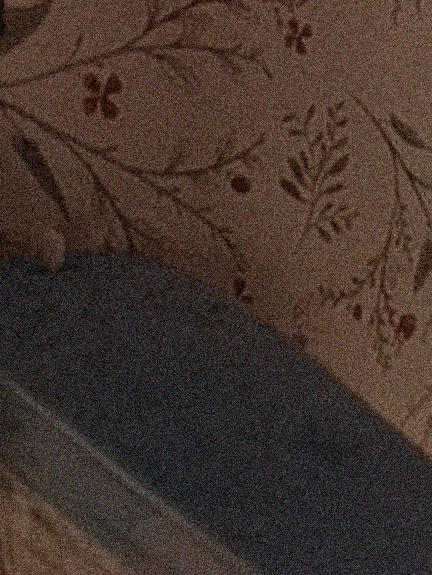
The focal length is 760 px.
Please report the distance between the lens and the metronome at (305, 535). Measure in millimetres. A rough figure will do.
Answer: The distance between the camera and the metronome at (305, 535) comes out to 98 millimeters.
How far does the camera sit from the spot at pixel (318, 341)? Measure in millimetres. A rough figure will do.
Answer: The depth of the spot at pixel (318, 341) is 284 millimeters.
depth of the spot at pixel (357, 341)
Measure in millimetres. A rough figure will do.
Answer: In camera coordinates, the spot at pixel (357, 341) has a depth of 295 millimeters.
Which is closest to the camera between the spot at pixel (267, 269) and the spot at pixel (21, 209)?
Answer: From the camera's viewpoint, the closer of the spot at pixel (267, 269) and the spot at pixel (21, 209) is the spot at pixel (21, 209).
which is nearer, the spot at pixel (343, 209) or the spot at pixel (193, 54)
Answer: Between the spot at pixel (343, 209) and the spot at pixel (193, 54), the one more in the foreground is the spot at pixel (193, 54).
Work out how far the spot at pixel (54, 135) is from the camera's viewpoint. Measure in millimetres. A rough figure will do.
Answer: The estimated depth of the spot at pixel (54, 135) from the camera is 214 millimeters.
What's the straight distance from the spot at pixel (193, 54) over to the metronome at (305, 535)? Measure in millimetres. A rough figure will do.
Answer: The spot at pixel (193, 54) and the metronome at (305, 535) sit about 173 millimeters from each other.
